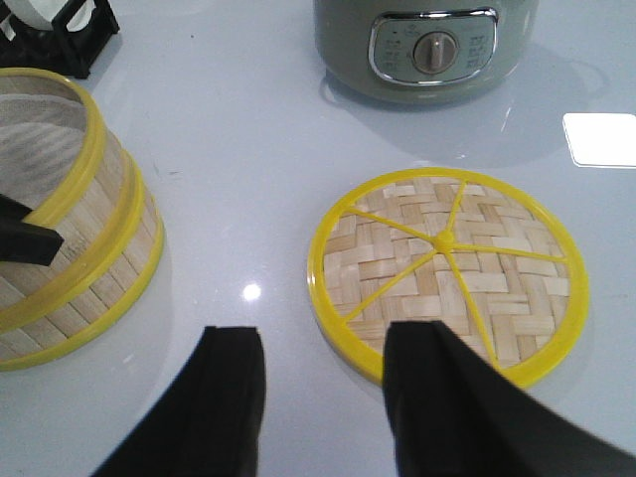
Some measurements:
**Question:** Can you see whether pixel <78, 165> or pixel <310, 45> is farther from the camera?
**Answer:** Pixel <310, 45>

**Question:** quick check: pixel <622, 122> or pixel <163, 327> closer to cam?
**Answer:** Pixel <163, 327>

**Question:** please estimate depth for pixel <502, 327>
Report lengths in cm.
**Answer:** ~35.5 cm

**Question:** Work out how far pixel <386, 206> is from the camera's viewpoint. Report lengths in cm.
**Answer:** ~43.3 cm

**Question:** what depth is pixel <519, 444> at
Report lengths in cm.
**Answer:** ~6.7 cm

